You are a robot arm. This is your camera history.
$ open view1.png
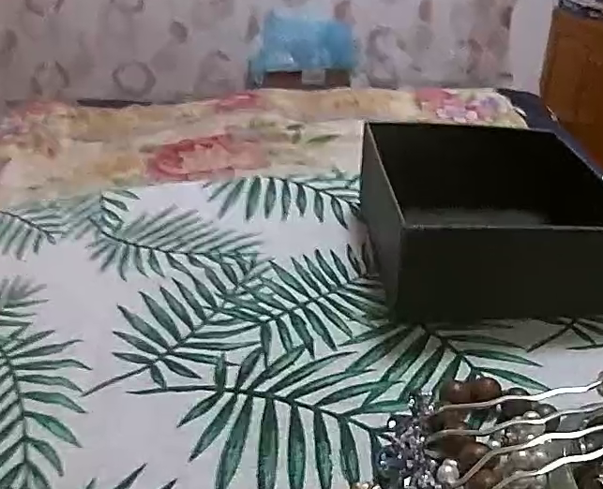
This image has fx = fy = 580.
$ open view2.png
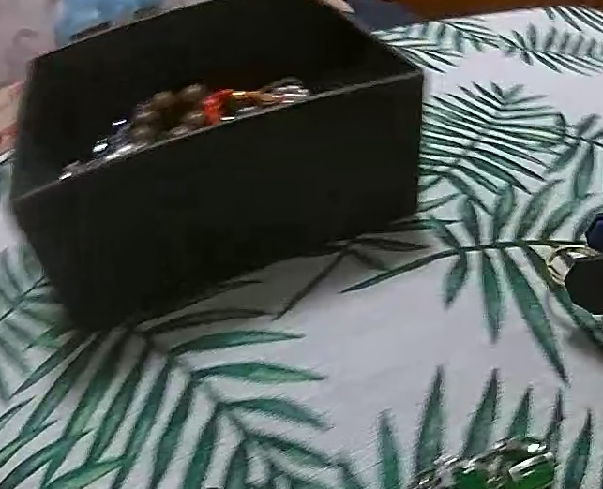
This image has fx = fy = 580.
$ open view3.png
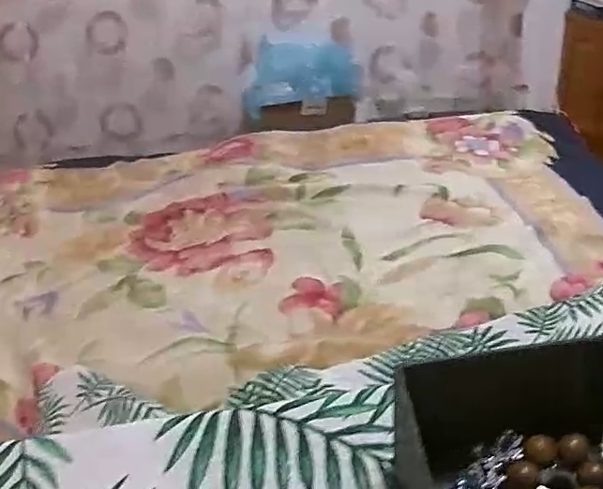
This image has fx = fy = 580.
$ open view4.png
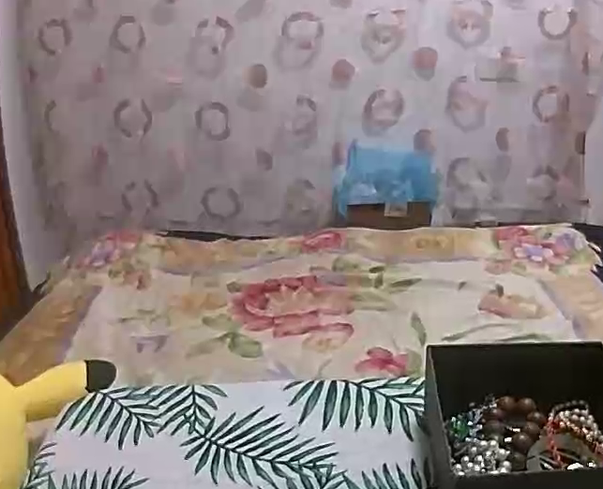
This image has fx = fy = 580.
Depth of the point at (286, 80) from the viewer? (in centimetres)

208.5 cm.

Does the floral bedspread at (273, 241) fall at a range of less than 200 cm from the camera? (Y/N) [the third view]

Y.

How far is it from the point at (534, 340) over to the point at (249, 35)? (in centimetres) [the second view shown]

19.2 cm.

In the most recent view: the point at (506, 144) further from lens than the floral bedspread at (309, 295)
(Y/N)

Y.

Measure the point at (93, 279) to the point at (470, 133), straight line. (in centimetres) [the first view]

24.3 cm.

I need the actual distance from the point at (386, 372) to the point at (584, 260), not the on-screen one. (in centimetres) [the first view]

11.2 cm.

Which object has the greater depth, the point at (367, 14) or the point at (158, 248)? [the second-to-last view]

The point at (367, 14).

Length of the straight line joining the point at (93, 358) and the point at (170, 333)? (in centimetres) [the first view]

4.0 cm.

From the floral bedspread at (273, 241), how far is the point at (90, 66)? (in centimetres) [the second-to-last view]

124.3 cm.

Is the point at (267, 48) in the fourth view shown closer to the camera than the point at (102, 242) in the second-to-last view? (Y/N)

N.

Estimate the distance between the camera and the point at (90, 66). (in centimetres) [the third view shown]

180.9 cm.

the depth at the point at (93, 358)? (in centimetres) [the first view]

26.2 cm.

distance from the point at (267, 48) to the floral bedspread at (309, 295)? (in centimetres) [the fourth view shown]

116.6 cm.

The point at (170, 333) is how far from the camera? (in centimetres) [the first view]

27.5 cm.

